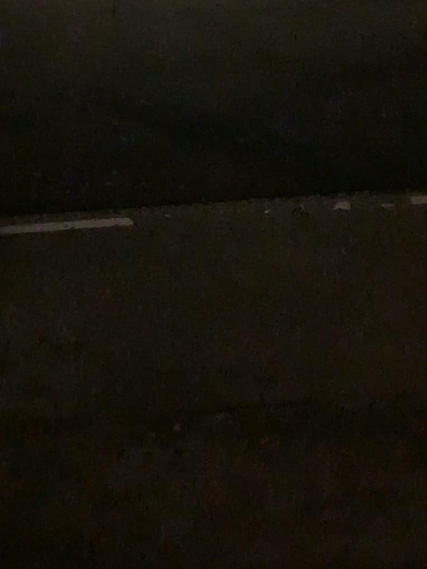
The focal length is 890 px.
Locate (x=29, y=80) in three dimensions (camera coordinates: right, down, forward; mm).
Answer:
(-909, -1009, 4326)

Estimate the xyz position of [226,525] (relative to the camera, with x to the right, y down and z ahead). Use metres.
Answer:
(0.03, 0.47, 1.79)

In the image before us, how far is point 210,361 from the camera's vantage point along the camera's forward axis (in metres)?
2.20

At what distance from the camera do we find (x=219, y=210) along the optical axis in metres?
2.82

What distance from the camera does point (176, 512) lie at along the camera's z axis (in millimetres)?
1828

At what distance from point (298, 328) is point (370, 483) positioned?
1.76 ft

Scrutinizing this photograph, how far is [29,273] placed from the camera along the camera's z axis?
2.60m

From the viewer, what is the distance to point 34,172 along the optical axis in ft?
11.5

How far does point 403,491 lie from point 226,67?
292cm

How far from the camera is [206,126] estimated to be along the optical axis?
378 centimetres

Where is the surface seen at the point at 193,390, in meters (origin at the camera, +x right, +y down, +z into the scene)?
(-0.05, 0.25, 2.12)

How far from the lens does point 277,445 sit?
196 centimetres

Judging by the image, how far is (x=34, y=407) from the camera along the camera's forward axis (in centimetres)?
211

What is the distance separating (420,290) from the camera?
7.89 feet
